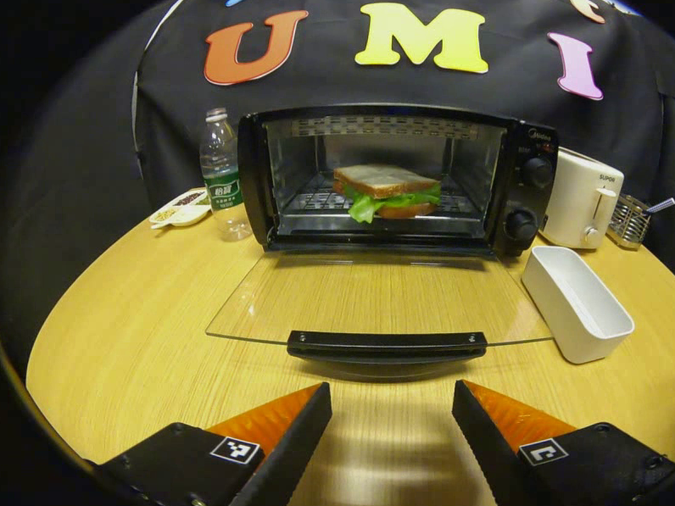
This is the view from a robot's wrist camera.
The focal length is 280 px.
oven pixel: column 528, row 191
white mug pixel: White mug not found.
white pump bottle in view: False.
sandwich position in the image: column 386, row 190
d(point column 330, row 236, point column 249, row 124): 6.6in.
